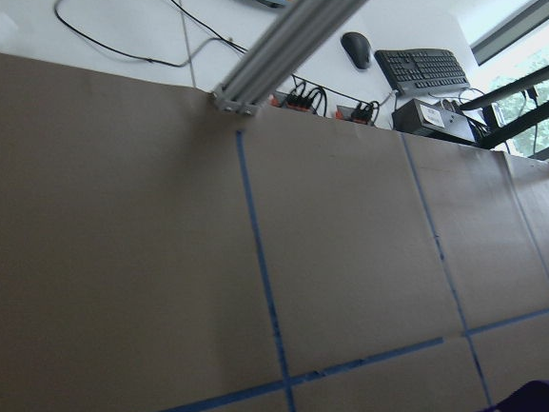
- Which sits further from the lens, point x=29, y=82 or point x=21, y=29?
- Point x=21, y=29
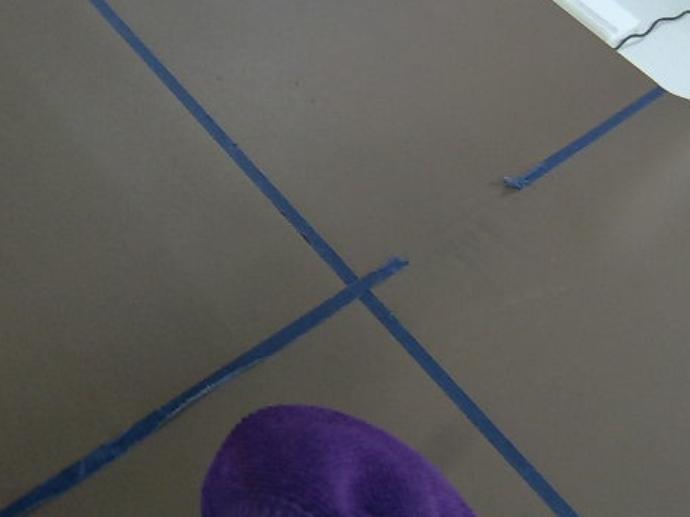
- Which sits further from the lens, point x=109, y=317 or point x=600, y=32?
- Point x=600, y=32
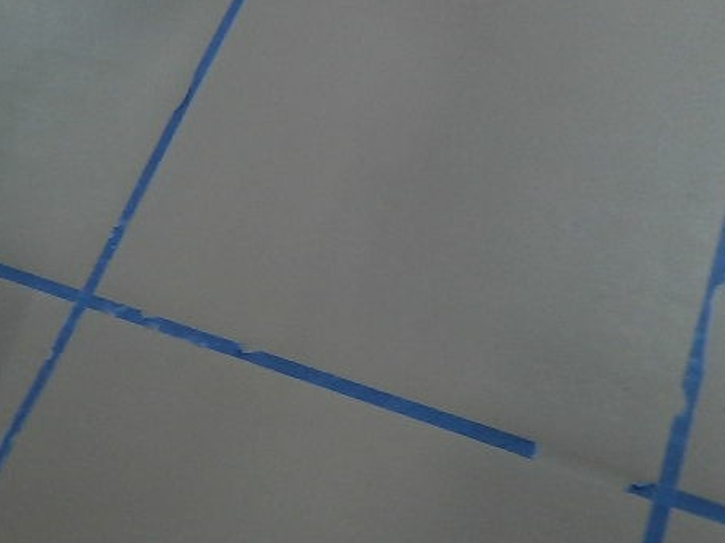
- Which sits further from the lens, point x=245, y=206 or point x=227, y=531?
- Point x=245, y=206
